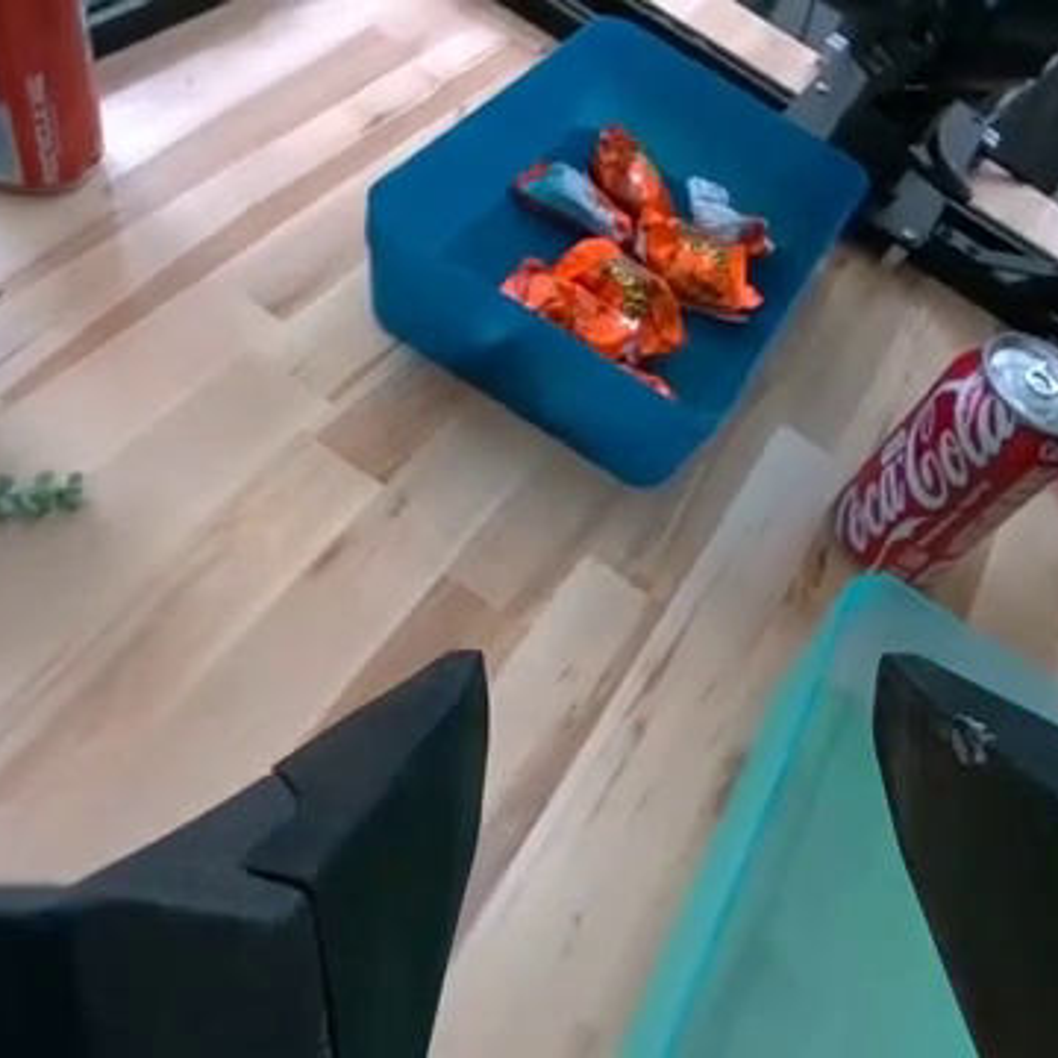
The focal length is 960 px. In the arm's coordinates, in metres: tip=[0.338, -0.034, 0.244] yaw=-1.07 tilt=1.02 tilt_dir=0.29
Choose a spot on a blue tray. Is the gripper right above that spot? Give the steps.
Blue tray: at (427, 216)
Going straight down, the gripper lands at: (391, 1045)
Error right in the image ≈ -0.035 m (measured in the arm's xy plane; from this camera angle, the point appears right of the landing spot)
Error up in the image ≈ 0.362 m
Image right, in the arm's axes = (cos(yaw), sin(yaw)) = (cos(-1.07), sin(-1.07)) = (0.480, -0.877)
Image up, in the arm's axes = (-sin(yaw), cos(yaw)) = (0.877, 0.480)
Move = error right × image right + error up × image up = -0.035 × (0.480, -0.877) + 0.362 × (0.877, 0.480) = (0.301, 0.204) m
New position = tip + move = (0.338, -0.034) + (0.301, 0.204) = (0.639, 0.170) m
Length of the move = √(0.301² + 0.204²) = 0.364 m
Lined up (within 0.02 m)? 0.364 ≥ 0.02, so no
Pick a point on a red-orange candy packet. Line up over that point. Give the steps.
Red-orange candy packet: at (595, 265)
Going straight down, the gripper lands at: (391, 1045)
Error right in the image ≈ 0.052 m
Error up in the image ≈ 0.355 m
Image right, in the arm's axes = (cos(yaw), sin(yaw)) = (cos(-1.07), sin(-1.07)) = (0.480, -0.877)
Image up, in the arm's axes = (-sin(yaw), cos(yaw)) = (0.877, 0.480)
Move = error right × image right + error up × image up = 0.052 × (0.480, -0.877) + 0.355 × (0.877, 0.480) = (0.336, 0.125) m
New position = tip + move = (0.338, -0.034) + (0.336, 0.125) = (0.674, 0.091) m
Length of the move = √(0.336² + 0.125²) = 0.358 m
Lined up already (within 0.02 m)? 0.358 ≥ 0.02, so no
